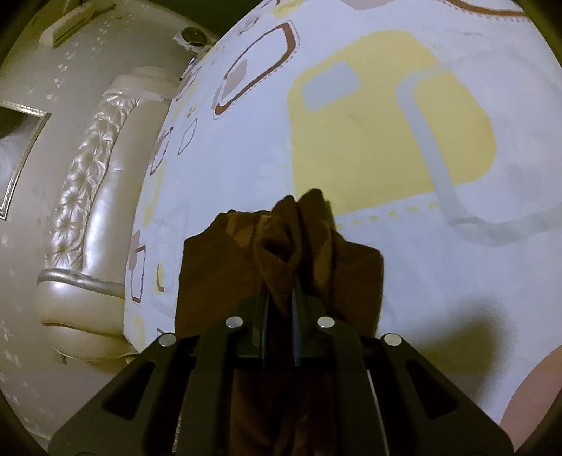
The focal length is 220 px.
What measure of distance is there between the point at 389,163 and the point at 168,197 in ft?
1.784

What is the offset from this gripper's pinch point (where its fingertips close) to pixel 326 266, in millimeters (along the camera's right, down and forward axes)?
(28, -11, 6)

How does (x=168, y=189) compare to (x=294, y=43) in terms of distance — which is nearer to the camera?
(x=294, y=43)

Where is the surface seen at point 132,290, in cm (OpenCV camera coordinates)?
(-60.5, 26.3, 70.6)

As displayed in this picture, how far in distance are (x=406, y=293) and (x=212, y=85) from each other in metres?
0.717

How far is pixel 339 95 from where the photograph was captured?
0.181 meters

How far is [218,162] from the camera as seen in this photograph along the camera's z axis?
33.1cm

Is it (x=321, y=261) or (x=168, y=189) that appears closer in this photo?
(x=321, y=261)

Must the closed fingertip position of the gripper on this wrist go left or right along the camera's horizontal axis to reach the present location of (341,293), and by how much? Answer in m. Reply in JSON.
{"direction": "right", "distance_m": 0.038}

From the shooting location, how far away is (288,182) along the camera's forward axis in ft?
0.666

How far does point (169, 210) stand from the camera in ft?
1.596

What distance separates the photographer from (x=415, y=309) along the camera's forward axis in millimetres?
101

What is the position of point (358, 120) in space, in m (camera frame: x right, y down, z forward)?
(0.065, -0.089, 0.160)

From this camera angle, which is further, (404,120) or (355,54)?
(355,54)

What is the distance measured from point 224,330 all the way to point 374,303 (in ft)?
0.295

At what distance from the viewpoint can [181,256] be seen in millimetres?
356

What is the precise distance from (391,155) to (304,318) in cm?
12.2

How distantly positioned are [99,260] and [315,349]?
3.808 feet

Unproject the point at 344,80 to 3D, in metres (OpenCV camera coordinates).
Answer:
(0.066, -0.150, 0.180)

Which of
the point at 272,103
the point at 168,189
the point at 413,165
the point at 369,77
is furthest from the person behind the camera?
the point at 168,189

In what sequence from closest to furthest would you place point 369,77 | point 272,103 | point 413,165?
point 413,165 < point 369,77 < point 272,103

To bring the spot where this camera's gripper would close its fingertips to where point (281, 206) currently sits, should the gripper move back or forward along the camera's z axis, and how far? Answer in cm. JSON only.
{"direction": "forward", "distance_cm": 3.5}

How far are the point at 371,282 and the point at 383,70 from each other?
0.612 ft

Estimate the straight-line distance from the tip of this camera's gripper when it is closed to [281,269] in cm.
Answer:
1.0

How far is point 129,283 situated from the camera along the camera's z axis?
29.60 inches

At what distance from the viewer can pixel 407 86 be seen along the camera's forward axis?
128mm

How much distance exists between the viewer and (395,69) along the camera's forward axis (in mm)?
138
